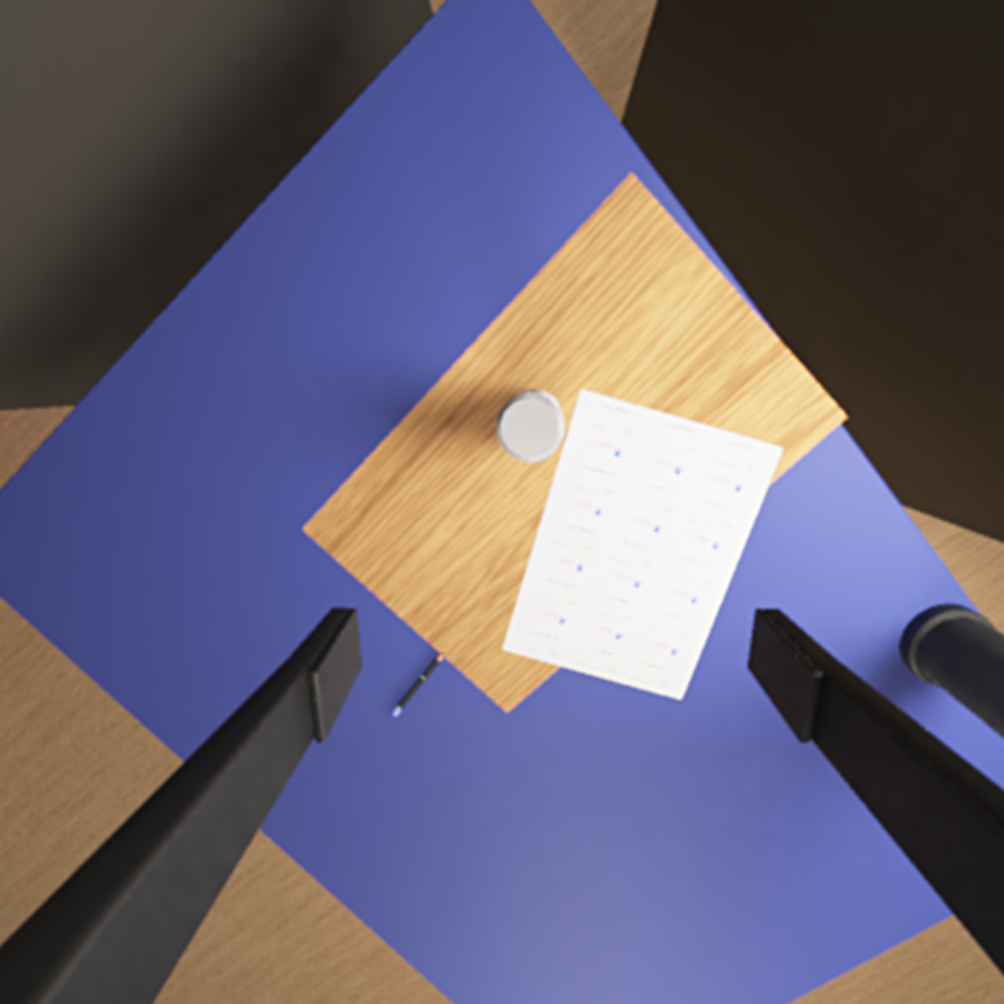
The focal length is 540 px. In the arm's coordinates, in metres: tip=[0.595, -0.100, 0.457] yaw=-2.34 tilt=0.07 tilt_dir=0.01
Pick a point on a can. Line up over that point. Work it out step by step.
Can: at (531, 426)
Spot straight below the gripper: (548, 444)
Gap right in the image ≈ -0.014 m
Gap up in the image ≈ 0.031 m
Image right, in the arm's axes = (cos(yaw), sin(yaw)) = (cos(-2.34), sin(-2.34)) = (-0.696, -0.718)
Image up, in the arm's axes = (-sin(yaw), cos(yaw)) = (0.718, -0.696)
Move = gap right × image right + gap up × image up = -0.014 × (-0.696, -0.718) + 0.031 × (0.718, -0.696) = (0.032, -0.012) m
Target = tip + move = (0.595, -0.100) + (0.032, -0.012) = (0.627, -0.112) m
Length of the move = √(0.032² + (-0.012)²) = 0.034 m
Lined up already (within 0.02 m)? 0.034 ≥ 0.02, so no
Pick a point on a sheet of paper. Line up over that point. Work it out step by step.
Sheet of paper: at (638, 544)
Spot straight below the gripper: (548, 444)
Gap right in the image ≈ 0.097 m
Gap up in the image ≈ -0.105 m
Image right, in the arm's axes = (cos(yaw), sin(yaw)) = (cos(-2.34), sin(-2.34)) = (-0.696, -0.718)
Image up, in the arm's axes = (-sin(yaw), cos(yaw)) = (0.718, -0.696)
Move = gap right × image right + gap up × image up = 0.097 × (-0.696, -0.718) + (-0.105) × (0.718, -0.696) = (-0.143, 0.003) m
Target = tip + move = (0.595, -0.100) + (-0.143, 0.003) = (0.452, -0.097) m
Length of the move = √((-0.143)² + 0.003²) = 0.143 m
Lined up already (within 0.02 m)? 0.143 ≥ 0.02, so no
